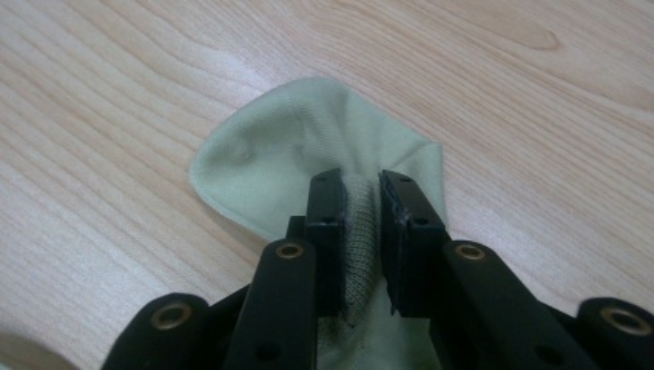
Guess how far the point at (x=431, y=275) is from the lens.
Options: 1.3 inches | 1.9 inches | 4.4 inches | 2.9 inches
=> 2.9 inches
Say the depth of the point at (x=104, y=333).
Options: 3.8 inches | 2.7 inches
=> 3.8 inches
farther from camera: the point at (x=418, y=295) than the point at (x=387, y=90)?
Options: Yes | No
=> No
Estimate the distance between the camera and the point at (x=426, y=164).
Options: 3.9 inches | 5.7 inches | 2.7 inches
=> 3.9 inches
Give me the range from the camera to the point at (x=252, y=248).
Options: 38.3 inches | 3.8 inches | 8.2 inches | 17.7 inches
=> 3.8 inches
